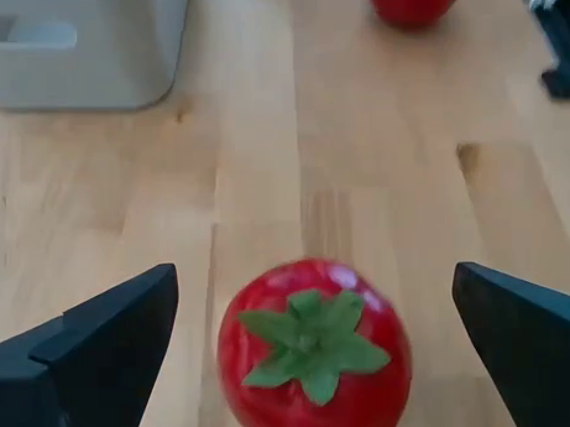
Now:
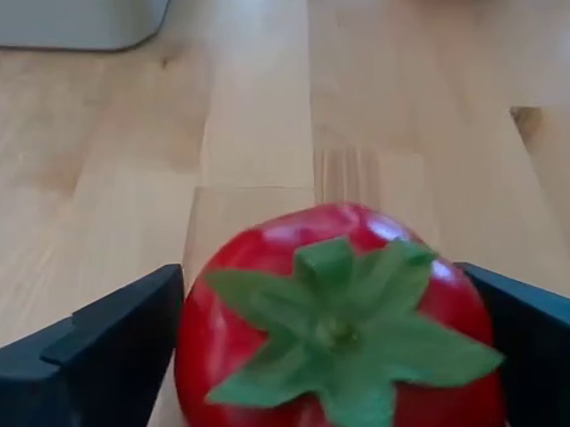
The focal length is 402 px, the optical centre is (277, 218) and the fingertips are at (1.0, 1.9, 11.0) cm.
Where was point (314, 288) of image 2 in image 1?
[298, 319]
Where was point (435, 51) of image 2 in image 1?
[399, 94]
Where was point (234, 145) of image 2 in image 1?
[239, 188]
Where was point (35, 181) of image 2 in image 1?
[91, 225]
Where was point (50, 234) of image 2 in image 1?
[108, 267]
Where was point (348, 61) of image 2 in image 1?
[327, 107]
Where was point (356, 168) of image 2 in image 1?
[333, 205]
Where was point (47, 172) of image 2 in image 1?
[99, 218]
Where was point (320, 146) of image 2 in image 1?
[306, 188]
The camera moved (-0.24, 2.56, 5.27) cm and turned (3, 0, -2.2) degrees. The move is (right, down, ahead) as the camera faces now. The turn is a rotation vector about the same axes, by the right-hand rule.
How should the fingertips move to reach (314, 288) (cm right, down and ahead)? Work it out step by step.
Match in image 1: (298, 319)
Lens distortion: small
With the camera's turn undone = (298, 319) rotated by (-3, 0, 2.2) degrees = (294, 342)
Disparity in y = 342 - 288 = 54 px
Pixels from centre = 342 - 218 = 124 px
Depth = (focal length · move down - pixels from centre · move ahead) / disparity = (402 · 2.56 - 124 · 5.27) / 54 = (1029.12 - 653.48) / 54 = 375.64 / 54 = 7.0 cm
Right of the camera = (x - centre x) · depth / focal length = (314 - 277) · 7.0 / 402 = 0.6 cm
Down from the camera = (y - centre y) · depth / focal length = (288 - 218) · 7.0 / 402 = 1.2 cm
Offset = (right, down, depth) - fingertips = (0.6, 1.2, 7.0) - (1.0, 1.9, 11.0) = (-0.4, -0.7, -4.0) cm
Between the fingers? no
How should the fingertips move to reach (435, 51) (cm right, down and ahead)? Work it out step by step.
Match in image 1: (399, 94)
Lens distortion: small
With the camera's turn undone = (399, 94) rotated by (-3, 0, 2.2) degrees = (401, 121)
Disparity in y = 121 - 51 = 70 px
Pixels from centre = 121 - 218 = -97 px
Depth = (focal length · move down - pixels from centre · move ahead) / disparity = (402 · 2.56 - (-97) · 5.27) / 70 = (1029.12 - (-511.19)) / 70 = 1540.31 / 70 = 22.0 cm
Right of the camera = (x - centre x) · depth / focal length = (435 - 277) · 22.0 / 402 = 8.6 cm
Down from the camera = (y - centre y) · depth / focal length = (51 - 218) · 22.0 / 402 = -9.1 cm
Offset = (right, down, depth) - fingertips = (8.6, -9.1, 22.0) - (1.0, 1.9, 11.0) = (7.6, -11.0, 11.0) cm
Between the fingers? no
